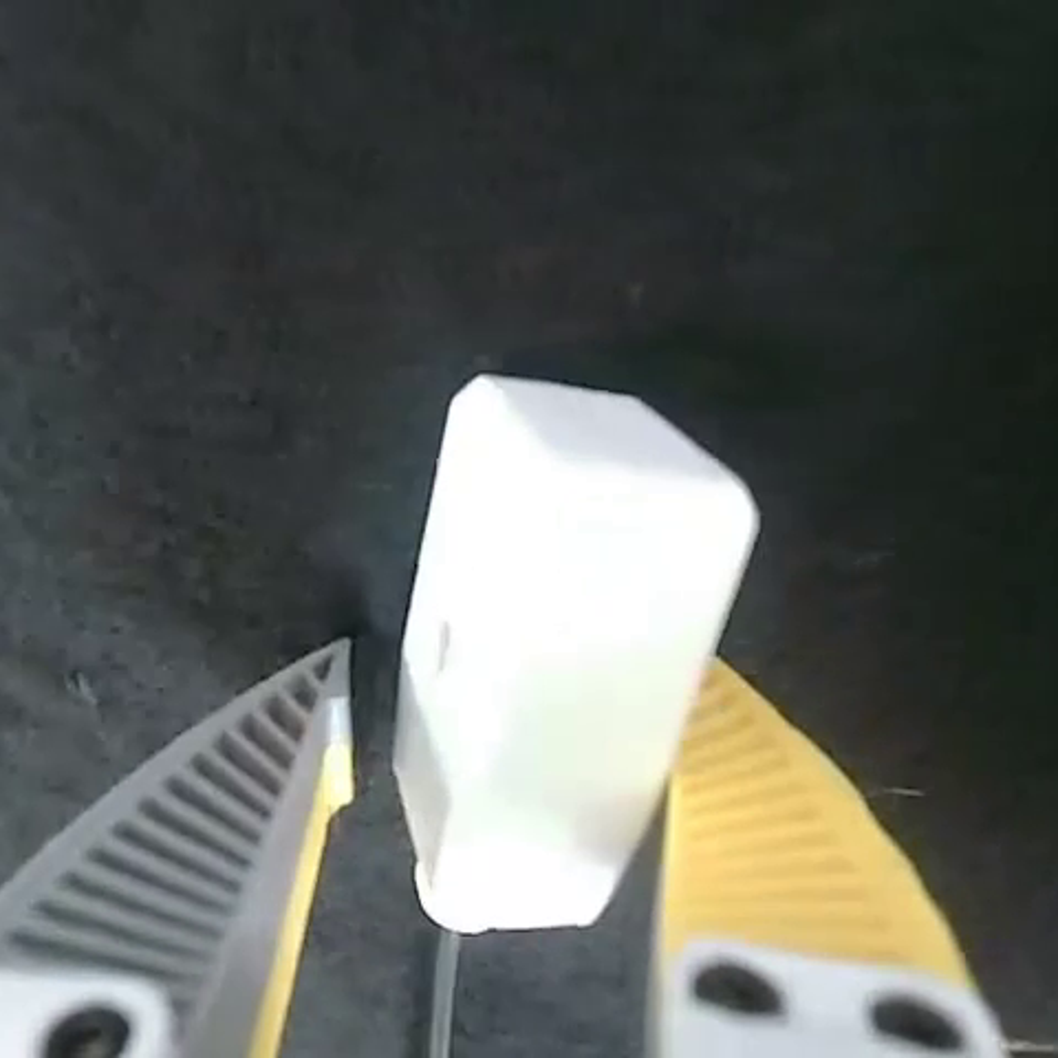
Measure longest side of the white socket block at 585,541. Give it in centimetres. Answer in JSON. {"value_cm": 5.4}
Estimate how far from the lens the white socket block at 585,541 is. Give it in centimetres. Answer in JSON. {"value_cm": 8.0}
